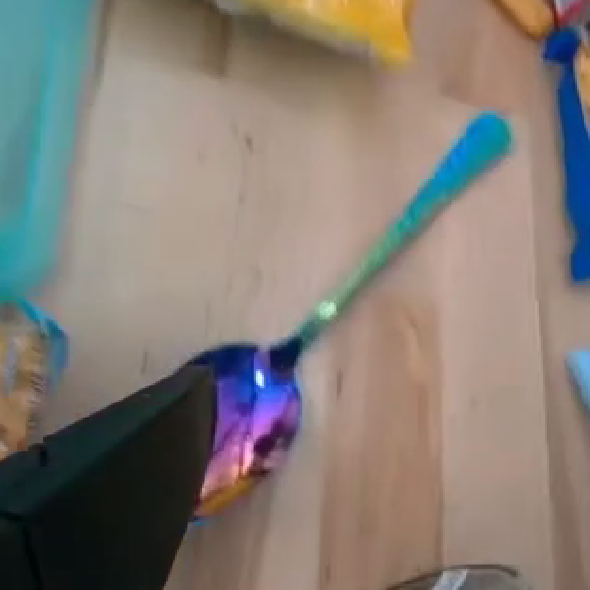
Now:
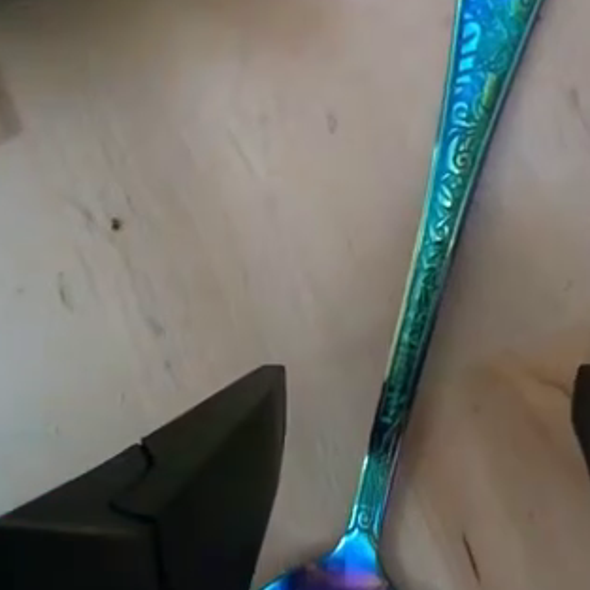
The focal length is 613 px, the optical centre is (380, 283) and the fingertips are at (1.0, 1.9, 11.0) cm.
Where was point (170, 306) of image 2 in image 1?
[254, 194]
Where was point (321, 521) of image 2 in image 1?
[278, 324]
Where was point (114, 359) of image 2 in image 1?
[210, 198]
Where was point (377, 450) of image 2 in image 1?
[330, 301]
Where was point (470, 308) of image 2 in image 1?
[397, 272]
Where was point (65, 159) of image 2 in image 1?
[237, 103]
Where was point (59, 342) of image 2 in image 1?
[185, 174]
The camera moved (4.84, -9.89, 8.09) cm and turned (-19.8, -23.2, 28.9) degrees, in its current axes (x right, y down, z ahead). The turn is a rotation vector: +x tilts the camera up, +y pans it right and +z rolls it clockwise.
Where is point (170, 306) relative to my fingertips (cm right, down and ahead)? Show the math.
In image 1: (254, 194)
Lens distortion: small
Without the rotation = (254, 194) rotated by (19.8, 23.2, -28.9) degrees = (410, -16)
Disparity in y = -16 - 306 = -322 px
Pixels from centre = -16 - 283 = -299 px
Depth = (focal length · move down - pixels from centre · move ahead) / disparity = (613 · (-9.89) - (-299) · 8.09) / (-322) = (-6062.57 - (-2418.91)) / (-322) = -3643.66 / (-322) = 11.3 cm
Right of the camera = (x - centre x) · depth / focal length = (170 - 380) · 11.3 / 613 = -3.9 cm
Down from the camera = (y - centre y) · depth / focal length = (306 - 283) · 11.3 / 613 = 0.4 cm
From the fingertips = (right, down, depth) - fingertips = (-3.9, 0.4, 11.3) - (1.0, 1.9, 11.0) = (-4.9, -1.5, 0.3) cm
Is that point where the fingertips would close? maybe
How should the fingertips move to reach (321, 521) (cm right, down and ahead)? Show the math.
In image 1: (278, 324)
Lens distortion: small
Without the rotation = (278, 324) rotated by (19.8, 23.2, -28.9) degrees = (501, 95)
Disparity in y = 95 - 521 = -426 px
Pixels from centre = 95 - 283 = -188 px
Depth = (focal length · move down - pixels from centre · move ahead) / disparity = (613 · (-9.89) - (-188) · 8.09) / (-426) = (-6062.57 - (-1520.92)) / (-426) = -4541.65 / (-426) = 10.7 cm
Right of the camera = (x - centre x) · depth / focal length = (321 - 380) · 10.7 / 613 = -1.0 cm
Down from the camera = (y - centre y) · depth / focal length = (521 - 283) · 10.7 / 613 = 4.2 cm
From the fingertips = (right, down, depth) - fingertips = (-1.0, 4.2, 10.7) - (1.0, 1.9, 11.0) = (-2.0, 2.3, -0.3) cm
Is that point where the fingertips would close? no
